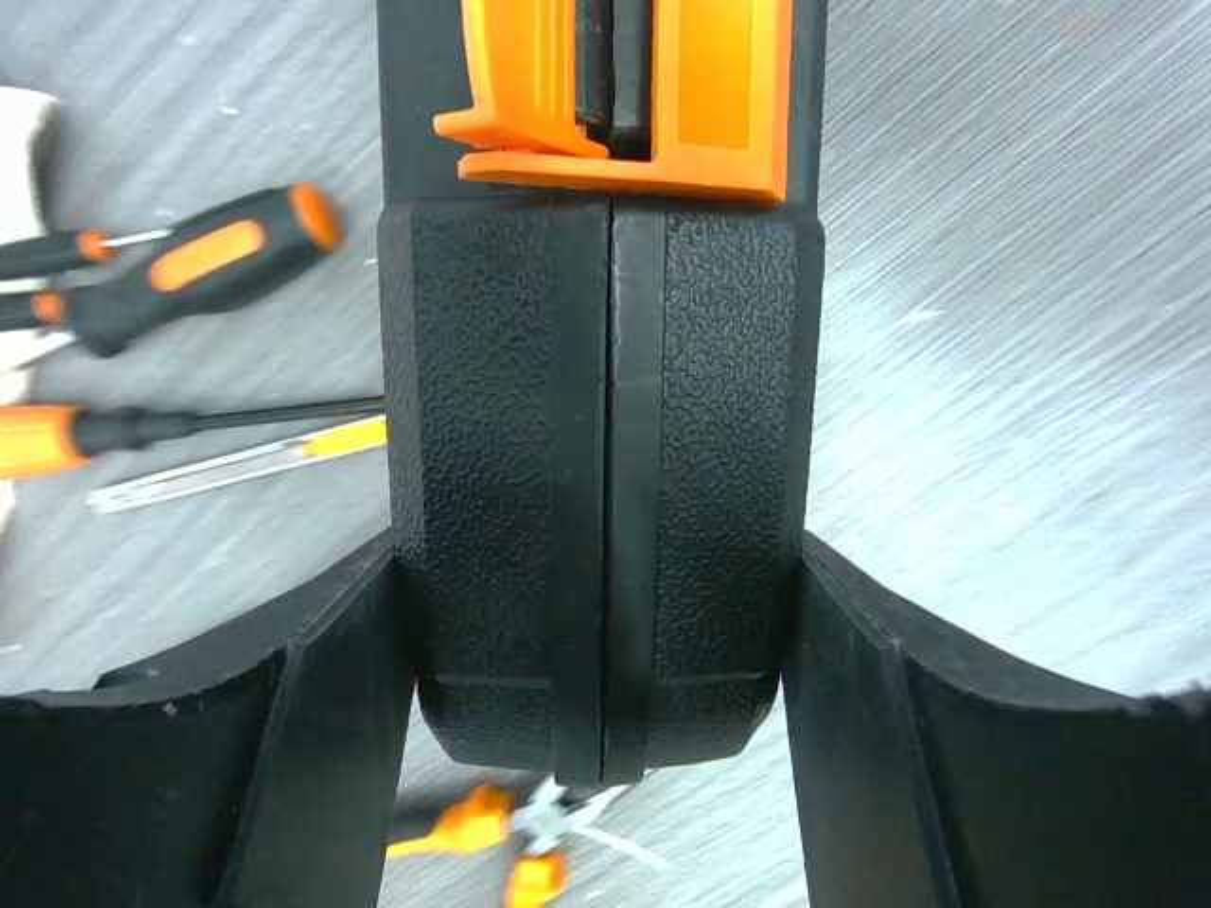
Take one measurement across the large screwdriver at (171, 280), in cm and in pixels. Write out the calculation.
Physical span ≈ 10.1 cm
Endpoints: (57, 328), (335, 212)
Apparent span = √((335 − 57)² + (328 − 212)²) = 301 px
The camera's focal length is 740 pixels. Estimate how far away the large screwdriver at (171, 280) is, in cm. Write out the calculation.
Depth = focal length × physical span / apparent span = 740 × 10.1 / 301 = 24.8 cm
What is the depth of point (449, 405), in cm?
10.8
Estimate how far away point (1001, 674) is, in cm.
7.6
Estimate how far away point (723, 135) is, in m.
0.095
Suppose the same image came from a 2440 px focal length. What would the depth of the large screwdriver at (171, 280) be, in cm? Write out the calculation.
Depth = focal length × physical span / apparent span = 2440 × 10.1 / 301 = 81.9 cm
